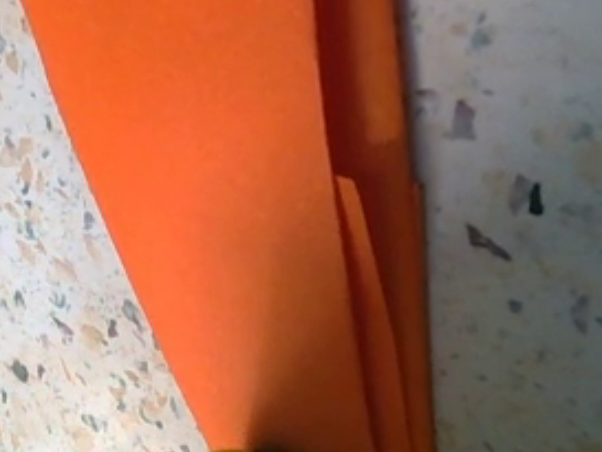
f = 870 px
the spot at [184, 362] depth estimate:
10 centimetres
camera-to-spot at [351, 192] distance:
8 centimetres
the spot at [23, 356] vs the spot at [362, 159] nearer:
the spot at [362, 159]
